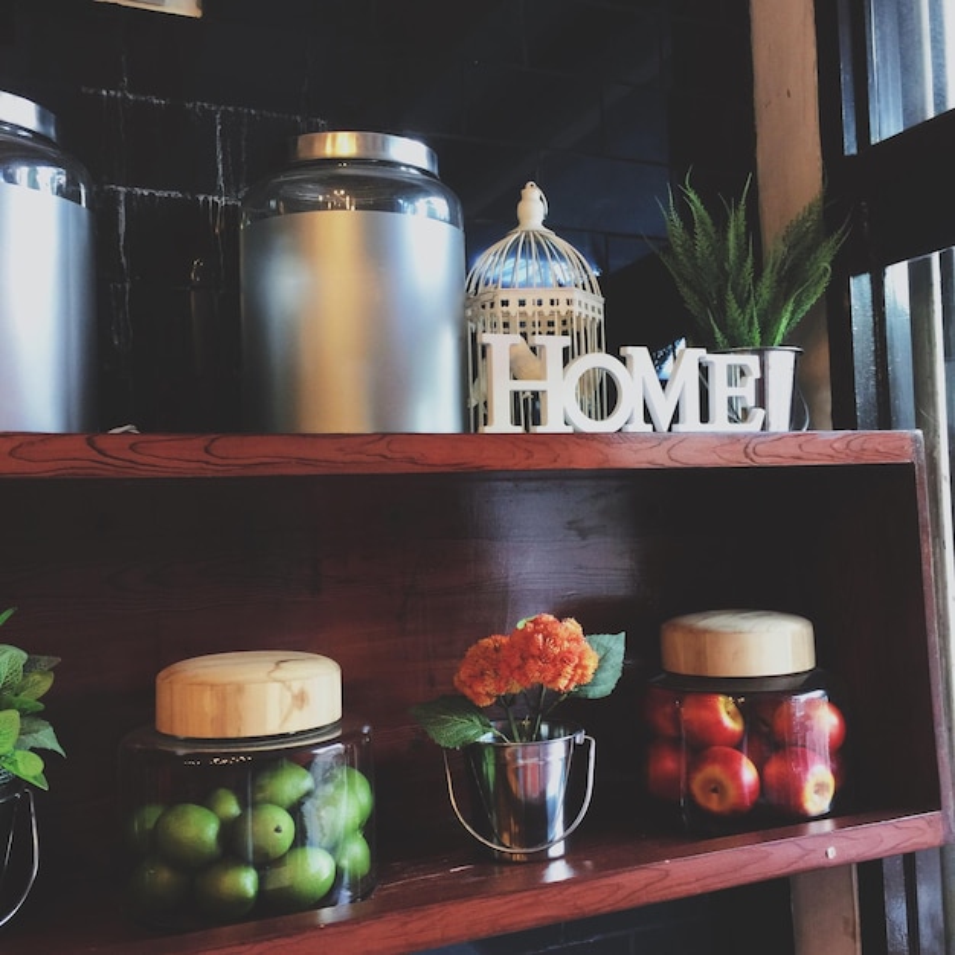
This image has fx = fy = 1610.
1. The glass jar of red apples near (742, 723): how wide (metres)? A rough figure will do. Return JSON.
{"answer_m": 0.2}
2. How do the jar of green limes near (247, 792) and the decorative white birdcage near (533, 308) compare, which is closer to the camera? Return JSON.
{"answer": "jar of green limes"}
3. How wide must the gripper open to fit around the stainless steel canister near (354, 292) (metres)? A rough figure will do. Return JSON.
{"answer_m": 0.2}
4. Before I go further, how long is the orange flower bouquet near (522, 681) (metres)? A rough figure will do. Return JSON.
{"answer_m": 0.2}
